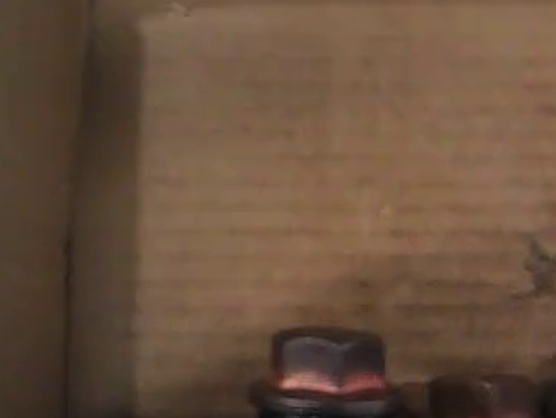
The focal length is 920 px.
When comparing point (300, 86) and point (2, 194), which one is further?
point (300, 86)

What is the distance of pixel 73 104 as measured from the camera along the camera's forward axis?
147mm

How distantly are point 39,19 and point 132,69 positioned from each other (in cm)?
2.4

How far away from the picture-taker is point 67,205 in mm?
142

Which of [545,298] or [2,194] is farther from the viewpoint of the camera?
[545,298]

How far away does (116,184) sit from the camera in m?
0.150

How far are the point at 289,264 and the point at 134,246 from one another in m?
0.025

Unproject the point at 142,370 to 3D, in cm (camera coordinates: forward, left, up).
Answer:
(14.5, 2.1, -2.6)

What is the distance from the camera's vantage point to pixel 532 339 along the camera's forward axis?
14.9 centimetres

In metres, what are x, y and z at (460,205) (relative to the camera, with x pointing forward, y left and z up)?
(0.153, -0.031, 0.001)

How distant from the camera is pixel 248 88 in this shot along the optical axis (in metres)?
0.155

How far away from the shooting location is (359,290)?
5.88 inches

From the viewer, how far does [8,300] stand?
118 millimetres

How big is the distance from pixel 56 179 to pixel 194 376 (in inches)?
1.47

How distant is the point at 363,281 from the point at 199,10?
5.3cm

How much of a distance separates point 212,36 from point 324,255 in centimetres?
4.2

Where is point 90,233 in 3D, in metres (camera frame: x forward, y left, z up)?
(0.148, 0.030, -0.004)

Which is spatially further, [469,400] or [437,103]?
[437,103]

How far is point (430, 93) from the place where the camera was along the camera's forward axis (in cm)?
15.6

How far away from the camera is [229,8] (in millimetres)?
158

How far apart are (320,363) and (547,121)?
70mm
